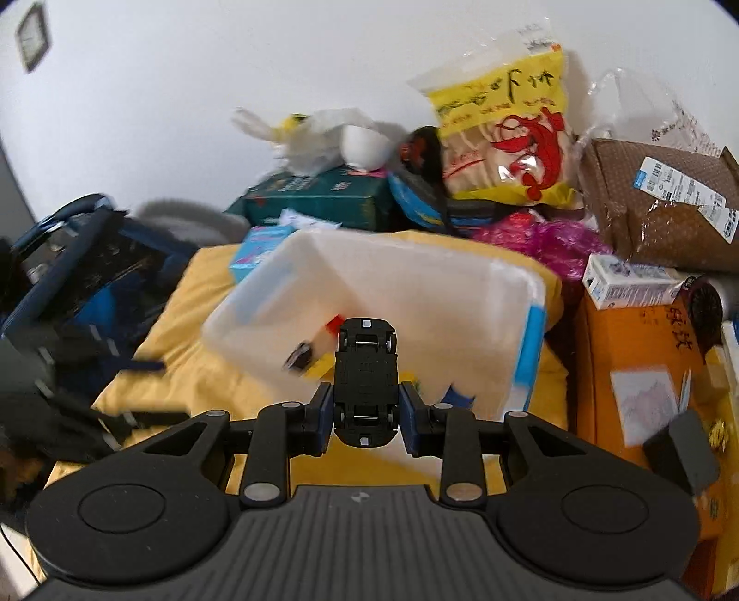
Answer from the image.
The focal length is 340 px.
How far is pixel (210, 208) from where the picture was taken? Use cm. 95.3 cm
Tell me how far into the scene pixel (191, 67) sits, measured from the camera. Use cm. 60.2 cm
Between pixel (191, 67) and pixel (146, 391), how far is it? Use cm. 73.0 cm
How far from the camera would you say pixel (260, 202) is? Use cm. 60.9 cm
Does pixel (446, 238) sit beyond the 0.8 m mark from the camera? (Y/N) N
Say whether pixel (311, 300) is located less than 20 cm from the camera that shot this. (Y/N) N
